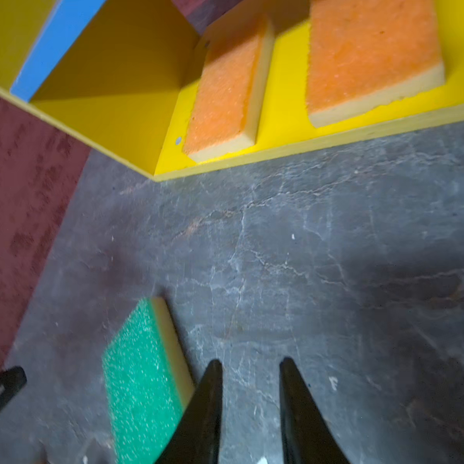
Which side edge of the image does the green sponge at (146, 371) manage to be nearer to than the orange sponge at (376, 53), left or right?

left

A vertical line starts at the photo's centre and slides sideways. To cross the orange sponge at (376, 53) before reaching a side edge, which way should it slide, right or left?

right

To crop the green sponge at (146, 371) out of the photo while keeping the orange sponge at (376, 53), which edge should you trim from: top or bottom?

bottom

